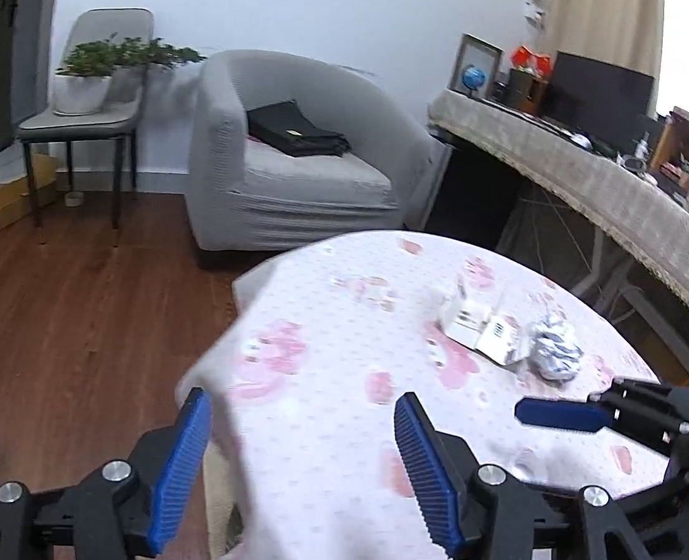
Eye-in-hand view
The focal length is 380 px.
From the viewpoint of this photo, the long sideboard at (585, 180) is 94.1 cm away.
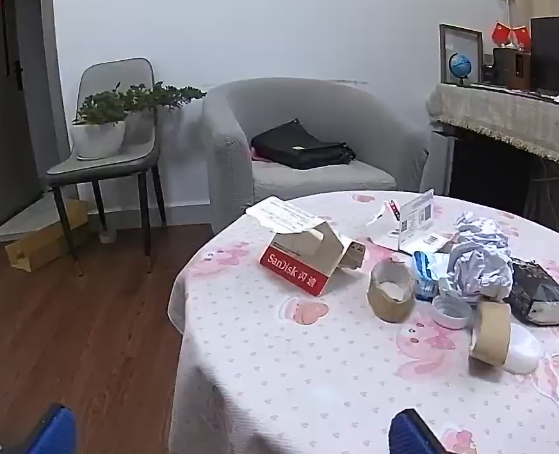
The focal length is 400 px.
From the viewpoint of this photo, the point at (372, 281) is 27.8 cm away.
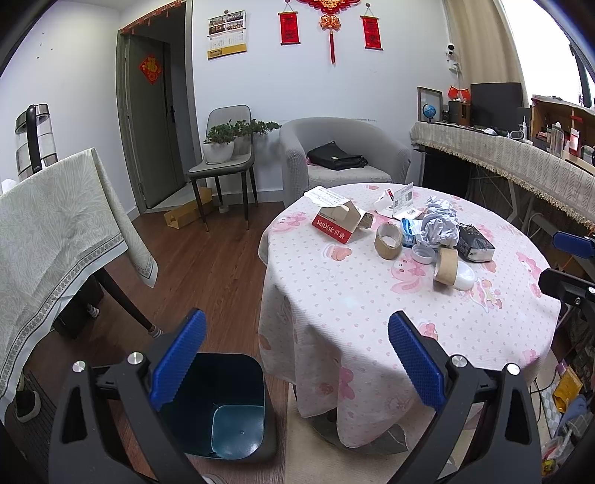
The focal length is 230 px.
From the viewpoint of this photo, the opened red-and-white SanDisk box at (340, 219) is 30.8 cm away.
